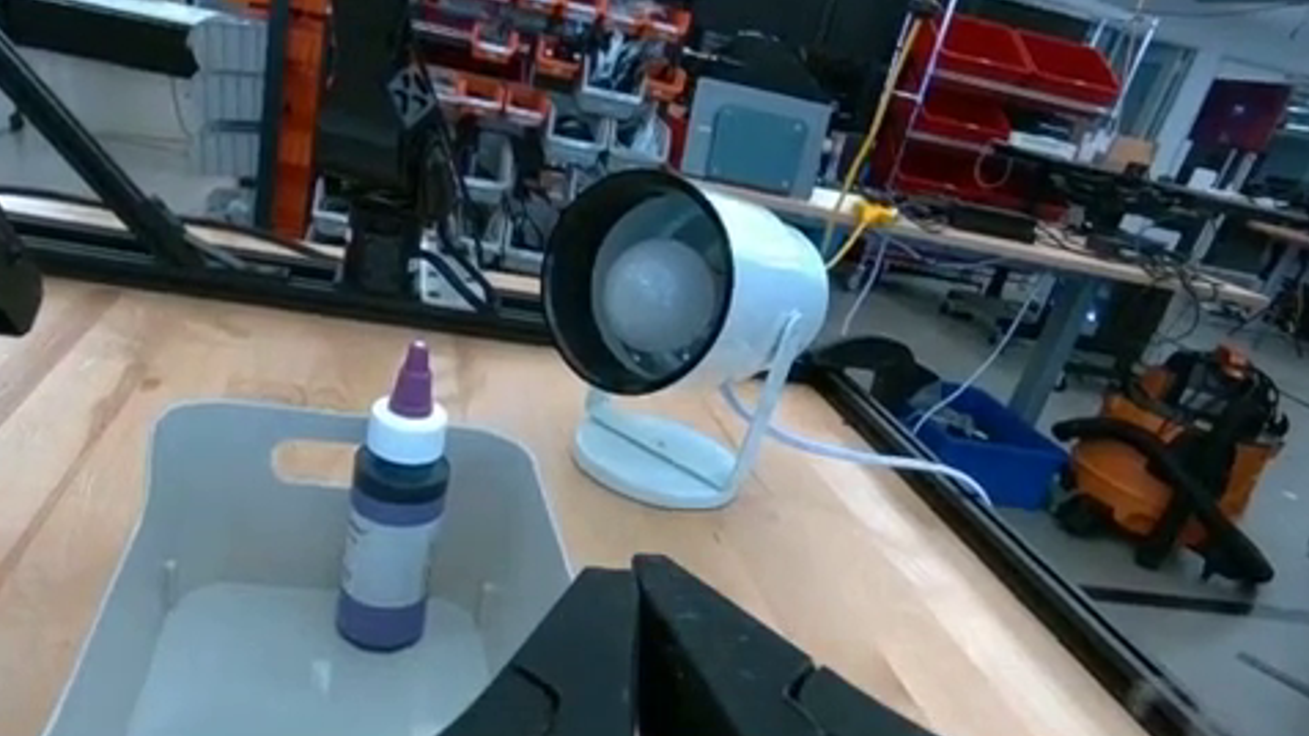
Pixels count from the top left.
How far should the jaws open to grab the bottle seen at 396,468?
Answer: 32 millimeters.
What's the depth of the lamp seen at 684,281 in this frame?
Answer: 451 millimeters.
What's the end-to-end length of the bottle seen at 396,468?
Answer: 120 millimeters.
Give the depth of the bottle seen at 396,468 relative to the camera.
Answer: 308 millimeters.
